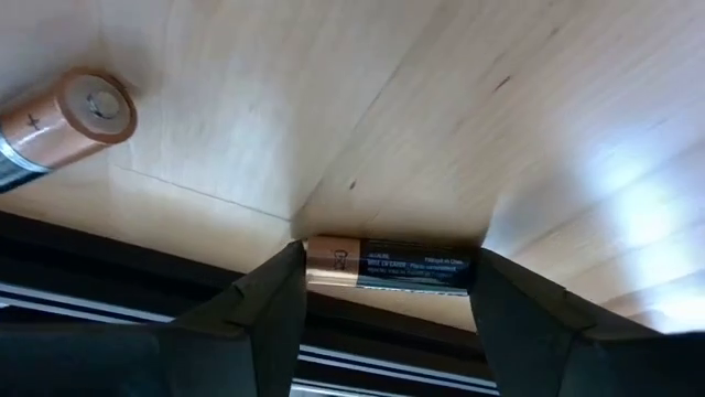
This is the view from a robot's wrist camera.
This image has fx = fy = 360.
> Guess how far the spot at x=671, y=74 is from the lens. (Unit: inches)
About 2.4 inches
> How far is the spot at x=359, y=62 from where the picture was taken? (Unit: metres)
About 0.063 metres
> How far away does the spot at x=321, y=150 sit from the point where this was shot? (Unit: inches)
About 3.1 inches
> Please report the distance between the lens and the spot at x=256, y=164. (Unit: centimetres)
About 8.4 centimetres
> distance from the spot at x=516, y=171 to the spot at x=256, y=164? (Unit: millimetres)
About 60 millimetres
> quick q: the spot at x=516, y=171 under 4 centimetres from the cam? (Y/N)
N
